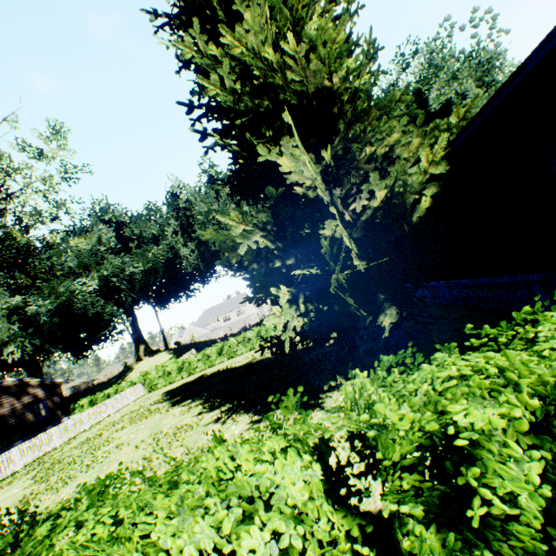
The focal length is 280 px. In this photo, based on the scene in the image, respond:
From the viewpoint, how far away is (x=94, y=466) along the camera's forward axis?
35.3 ft

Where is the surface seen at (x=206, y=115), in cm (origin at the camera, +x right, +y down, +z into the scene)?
(-259, -586, 1005)

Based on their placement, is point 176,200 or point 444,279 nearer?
point 444,279

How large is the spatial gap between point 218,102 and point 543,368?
12.6m

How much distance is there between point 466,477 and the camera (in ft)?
4.30

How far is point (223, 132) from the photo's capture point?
27.5ft

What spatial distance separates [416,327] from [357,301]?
204 cm

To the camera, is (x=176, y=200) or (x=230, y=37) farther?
(x=176, y=200)

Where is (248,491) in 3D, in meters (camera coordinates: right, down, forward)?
(-0.16, 1.13, 1.48)

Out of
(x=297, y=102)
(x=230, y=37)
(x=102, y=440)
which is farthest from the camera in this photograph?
(x=102, y=440)

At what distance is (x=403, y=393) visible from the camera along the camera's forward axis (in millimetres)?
1674

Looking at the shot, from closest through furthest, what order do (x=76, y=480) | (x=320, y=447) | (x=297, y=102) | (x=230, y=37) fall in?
(x=320, y=447) → (x=230, y=37) → (x=297, y=102) → (x=76, y=480)

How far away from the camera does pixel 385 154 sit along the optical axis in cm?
766

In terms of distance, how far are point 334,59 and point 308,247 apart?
523 cm

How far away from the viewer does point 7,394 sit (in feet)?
83.6

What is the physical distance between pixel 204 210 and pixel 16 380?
25928 mm

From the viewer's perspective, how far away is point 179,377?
28.1m

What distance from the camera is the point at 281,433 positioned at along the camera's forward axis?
7.70 ft

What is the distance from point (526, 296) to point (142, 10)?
15864 millimetres

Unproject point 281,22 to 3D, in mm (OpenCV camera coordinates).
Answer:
(84, -7096, 7711)

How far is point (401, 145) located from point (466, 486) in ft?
26.9

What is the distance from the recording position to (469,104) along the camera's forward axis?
259 inches

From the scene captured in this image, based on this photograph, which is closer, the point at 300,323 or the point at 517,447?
the point at 517,447
